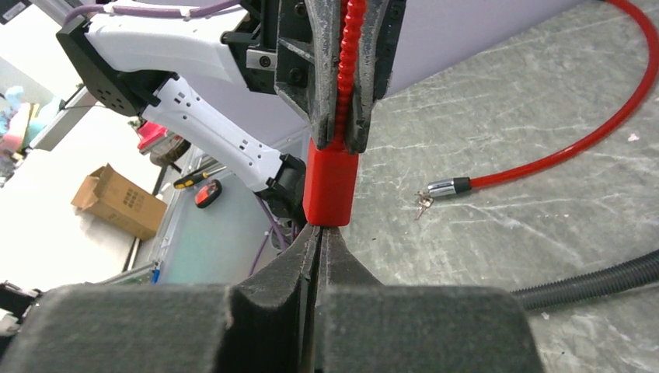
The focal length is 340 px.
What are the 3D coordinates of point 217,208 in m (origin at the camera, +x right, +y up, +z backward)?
(-0.301, -0.060, -0.855)

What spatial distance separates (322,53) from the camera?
0.380 feet

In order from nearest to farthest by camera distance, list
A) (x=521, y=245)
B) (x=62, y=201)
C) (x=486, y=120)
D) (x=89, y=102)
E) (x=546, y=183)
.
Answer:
(x=521, y=245), (x=546, y=183), (x=486, y=120), (x=89, y=102), (x=62, y=201)

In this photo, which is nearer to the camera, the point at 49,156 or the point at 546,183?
the point at 546,183

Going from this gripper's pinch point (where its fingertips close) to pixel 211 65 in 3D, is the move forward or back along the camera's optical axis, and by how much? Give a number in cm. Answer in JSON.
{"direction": "forward", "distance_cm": 16.9}

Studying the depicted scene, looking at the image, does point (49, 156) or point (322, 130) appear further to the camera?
point (49, 156)

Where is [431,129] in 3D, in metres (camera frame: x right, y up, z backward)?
(0.177, 0.102, -0.621)

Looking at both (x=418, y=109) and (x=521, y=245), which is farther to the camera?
(x=418, y=109)

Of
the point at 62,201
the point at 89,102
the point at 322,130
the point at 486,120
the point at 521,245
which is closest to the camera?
the point at 322,130

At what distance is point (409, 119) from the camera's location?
2.201 ft

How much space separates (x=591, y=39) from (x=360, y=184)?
1.484 feet

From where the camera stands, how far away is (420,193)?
548 mm

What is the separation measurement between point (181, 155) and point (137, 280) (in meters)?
0.821

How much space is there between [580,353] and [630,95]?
0.356 m

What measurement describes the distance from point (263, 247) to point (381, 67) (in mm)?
557

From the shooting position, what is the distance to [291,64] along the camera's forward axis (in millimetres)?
168

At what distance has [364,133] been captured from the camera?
0.109m

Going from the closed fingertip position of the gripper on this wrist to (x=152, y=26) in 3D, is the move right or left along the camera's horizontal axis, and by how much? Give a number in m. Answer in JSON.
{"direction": "left", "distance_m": 0.172}

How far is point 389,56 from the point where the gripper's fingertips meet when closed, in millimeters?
95

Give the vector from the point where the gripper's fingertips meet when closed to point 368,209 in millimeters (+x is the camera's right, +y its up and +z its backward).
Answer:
(63, -24, -440)

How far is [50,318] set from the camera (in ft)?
0.103

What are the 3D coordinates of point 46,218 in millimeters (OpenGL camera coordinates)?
(-1973, -230, -2273)

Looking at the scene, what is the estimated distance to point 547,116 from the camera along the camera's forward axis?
20.01 inches

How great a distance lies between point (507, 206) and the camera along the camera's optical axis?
1.512 feet

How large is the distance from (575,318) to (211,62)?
44.9 centimetres

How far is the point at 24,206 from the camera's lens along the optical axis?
7.214 ft

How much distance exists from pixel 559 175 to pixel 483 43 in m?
0.361
